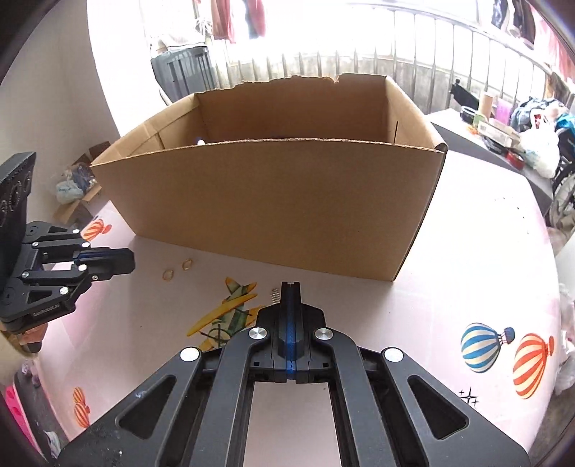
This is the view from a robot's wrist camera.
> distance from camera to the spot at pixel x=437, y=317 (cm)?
about 15.9 cm
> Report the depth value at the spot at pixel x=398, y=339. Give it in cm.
about 15.5 cm
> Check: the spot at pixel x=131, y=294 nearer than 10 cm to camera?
no
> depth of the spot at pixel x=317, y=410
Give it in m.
about 0.127 m
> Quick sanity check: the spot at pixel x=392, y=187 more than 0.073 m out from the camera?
yes
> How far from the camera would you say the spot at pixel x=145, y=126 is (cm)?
about 22.0 cm
